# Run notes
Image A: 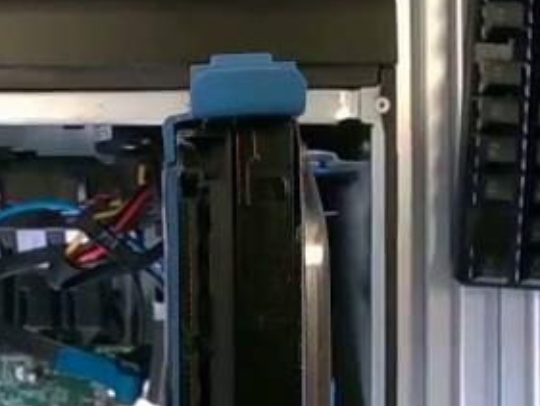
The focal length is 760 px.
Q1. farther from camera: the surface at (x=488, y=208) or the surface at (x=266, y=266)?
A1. The surface at (x=488, y=208) is the farther one.

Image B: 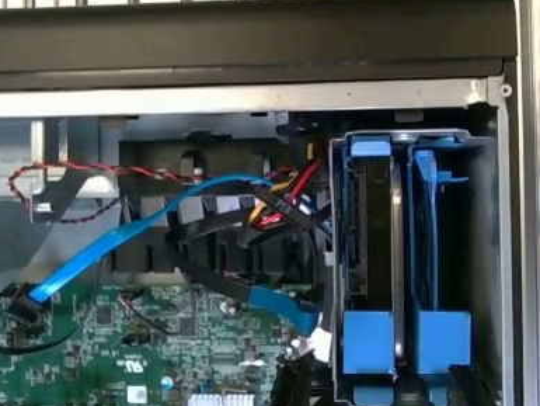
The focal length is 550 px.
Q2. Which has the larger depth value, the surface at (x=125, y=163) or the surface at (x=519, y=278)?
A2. The surface at (x=125, y=163) is deeper.

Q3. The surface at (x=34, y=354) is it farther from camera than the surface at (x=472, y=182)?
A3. Yes.

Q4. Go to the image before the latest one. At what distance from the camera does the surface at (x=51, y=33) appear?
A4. Roughly 24.0 cm from the viewpoint.

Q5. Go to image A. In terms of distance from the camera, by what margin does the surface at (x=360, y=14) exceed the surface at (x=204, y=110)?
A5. Close to 13.2 cm.

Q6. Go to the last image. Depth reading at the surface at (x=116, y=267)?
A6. It's about 31.8 cm away.

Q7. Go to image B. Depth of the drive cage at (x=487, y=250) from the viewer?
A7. Approximately 24.9 cm.

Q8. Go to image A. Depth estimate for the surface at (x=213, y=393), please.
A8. Somewhere near 11.0 cm.

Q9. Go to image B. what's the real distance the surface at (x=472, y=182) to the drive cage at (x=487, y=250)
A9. 3.4 cm or so.

